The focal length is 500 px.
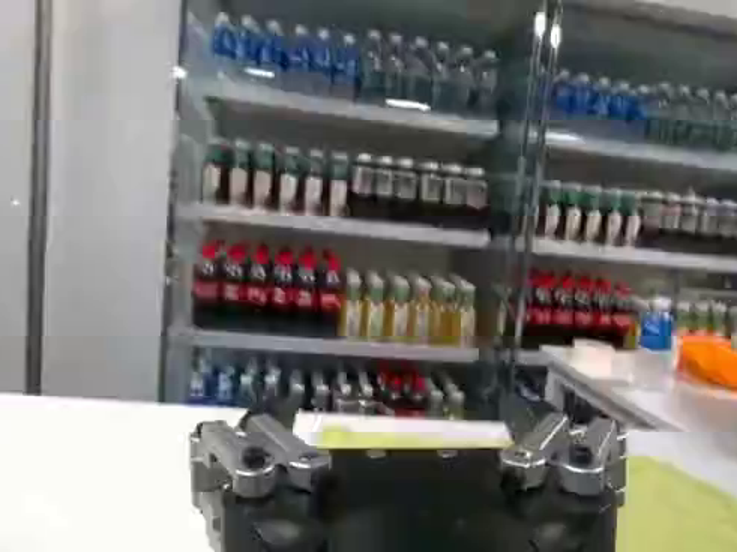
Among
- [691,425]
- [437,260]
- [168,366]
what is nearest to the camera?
[691,425]

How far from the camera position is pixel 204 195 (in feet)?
4.674

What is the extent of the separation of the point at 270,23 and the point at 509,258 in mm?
976

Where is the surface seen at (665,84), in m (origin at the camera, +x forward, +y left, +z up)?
(1.662, -1.005, 0.647)

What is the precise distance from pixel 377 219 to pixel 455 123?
1.262 ft

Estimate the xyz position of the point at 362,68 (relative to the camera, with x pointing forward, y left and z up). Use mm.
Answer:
(1485, 18, 621)

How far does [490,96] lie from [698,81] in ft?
2.773

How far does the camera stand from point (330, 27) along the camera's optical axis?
1.531 meters

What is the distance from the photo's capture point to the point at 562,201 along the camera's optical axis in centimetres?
159.7

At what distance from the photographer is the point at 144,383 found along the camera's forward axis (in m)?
1.999

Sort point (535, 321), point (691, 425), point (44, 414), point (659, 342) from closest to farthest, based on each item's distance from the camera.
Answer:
point (44, 414) → point (691, 425) → point (659, 342) → point (535, 321)

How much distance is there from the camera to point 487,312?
152.1cm

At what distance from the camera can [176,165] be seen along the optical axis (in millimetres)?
1294

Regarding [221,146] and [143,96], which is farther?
[143,96]

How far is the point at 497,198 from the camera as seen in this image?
151.2 cm

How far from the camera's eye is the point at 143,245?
194.5 centimetres

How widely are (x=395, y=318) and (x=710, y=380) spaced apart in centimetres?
82.9

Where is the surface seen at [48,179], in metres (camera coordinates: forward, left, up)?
(1.894, 1.222, 0.370)

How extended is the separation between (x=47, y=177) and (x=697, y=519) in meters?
2.186

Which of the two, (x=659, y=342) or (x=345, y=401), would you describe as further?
(x=345, y=401)

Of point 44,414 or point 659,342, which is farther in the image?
point 659,342

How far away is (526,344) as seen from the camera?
1581 millimetres

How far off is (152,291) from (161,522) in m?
1.640
